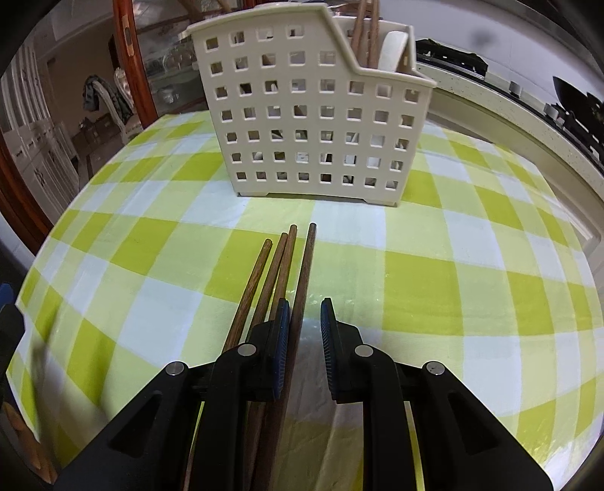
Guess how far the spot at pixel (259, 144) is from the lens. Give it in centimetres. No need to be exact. 15 centimetres
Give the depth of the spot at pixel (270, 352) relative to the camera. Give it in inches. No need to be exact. 3 inches
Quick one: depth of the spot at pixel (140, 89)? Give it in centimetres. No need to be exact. 63 centimetres
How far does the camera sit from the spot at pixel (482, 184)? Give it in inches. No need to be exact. 8 inches
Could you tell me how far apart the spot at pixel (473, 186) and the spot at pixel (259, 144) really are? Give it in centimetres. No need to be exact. 23 centimetres
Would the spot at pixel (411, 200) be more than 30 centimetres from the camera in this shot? nope
